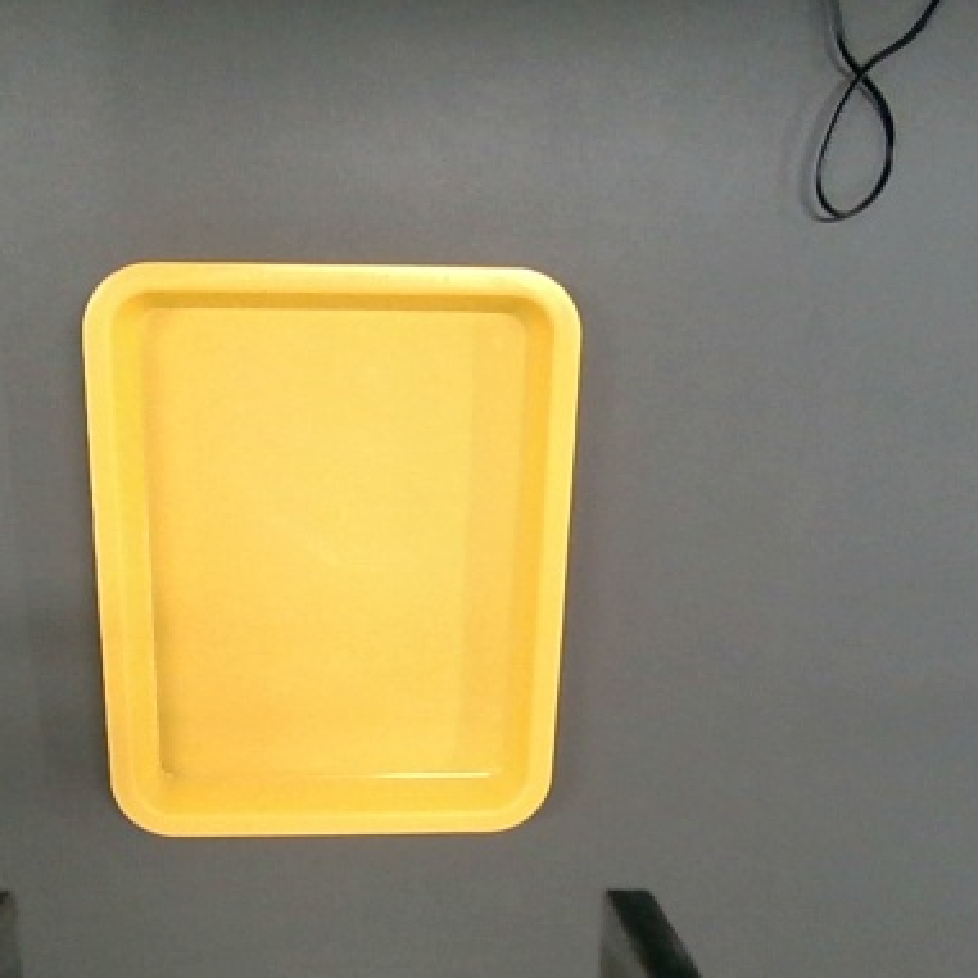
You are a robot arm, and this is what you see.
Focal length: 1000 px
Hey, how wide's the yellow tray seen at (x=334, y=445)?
26.5 centimetres.
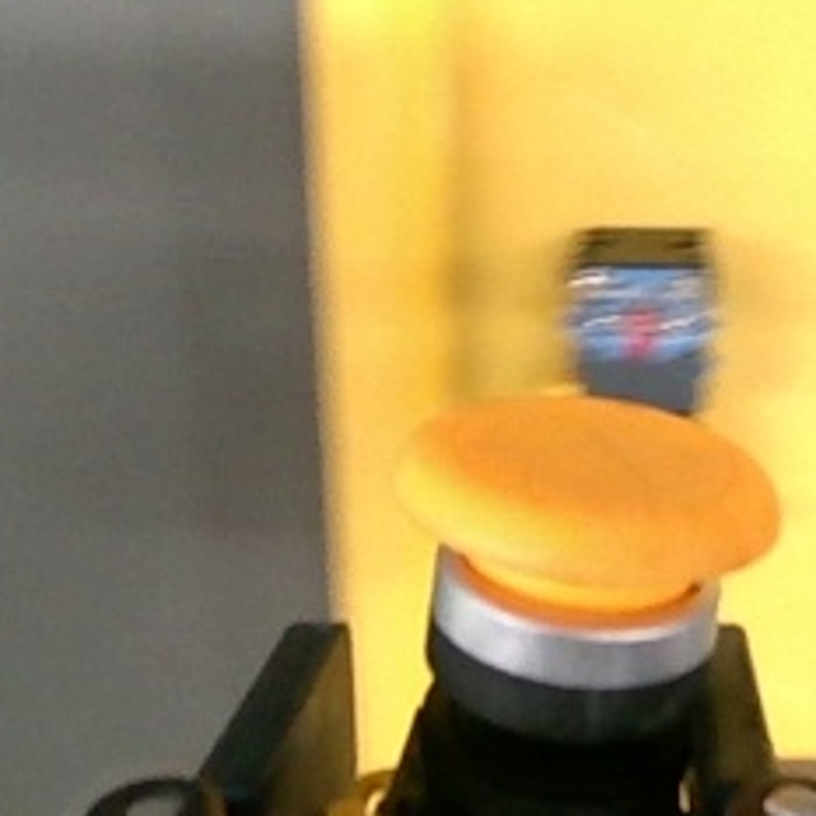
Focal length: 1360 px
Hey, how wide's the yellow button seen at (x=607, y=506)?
3.7 centimetres.
